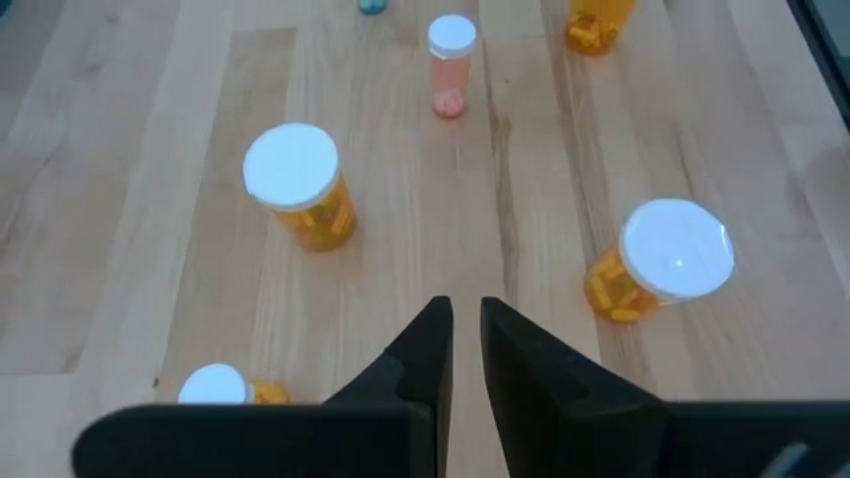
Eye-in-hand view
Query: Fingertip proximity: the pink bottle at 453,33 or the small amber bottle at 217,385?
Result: the small amber bottle
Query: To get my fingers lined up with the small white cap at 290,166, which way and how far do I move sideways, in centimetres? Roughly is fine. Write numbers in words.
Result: left by seven centimetres
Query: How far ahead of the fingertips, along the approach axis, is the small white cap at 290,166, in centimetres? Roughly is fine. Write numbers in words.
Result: ten centimetres
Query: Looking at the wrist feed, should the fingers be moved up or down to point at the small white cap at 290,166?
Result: up
